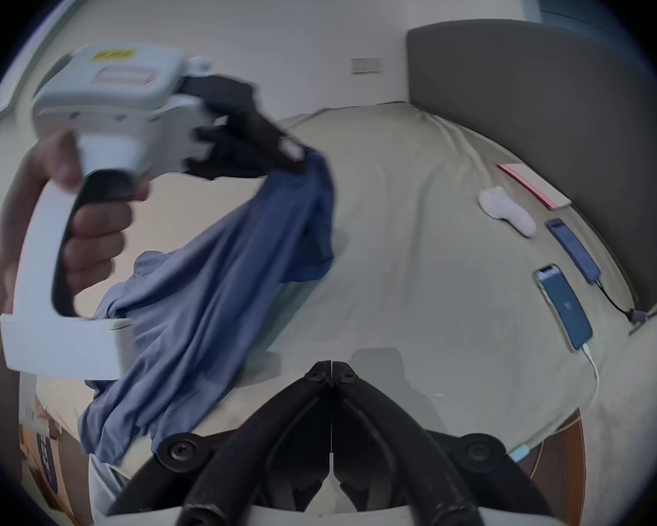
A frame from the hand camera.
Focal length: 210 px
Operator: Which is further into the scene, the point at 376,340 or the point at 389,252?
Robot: The point at 389,252
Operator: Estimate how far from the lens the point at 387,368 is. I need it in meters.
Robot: Around 0.20 metres
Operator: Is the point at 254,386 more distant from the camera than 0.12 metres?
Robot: Yes
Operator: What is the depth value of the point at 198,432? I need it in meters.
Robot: Around 0.17 metres
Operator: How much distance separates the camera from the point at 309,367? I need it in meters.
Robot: Around 0.22 metres
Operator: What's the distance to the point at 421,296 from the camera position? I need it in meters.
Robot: Around 0.25 metres
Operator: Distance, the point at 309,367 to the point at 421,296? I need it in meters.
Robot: Around 0.16 metres
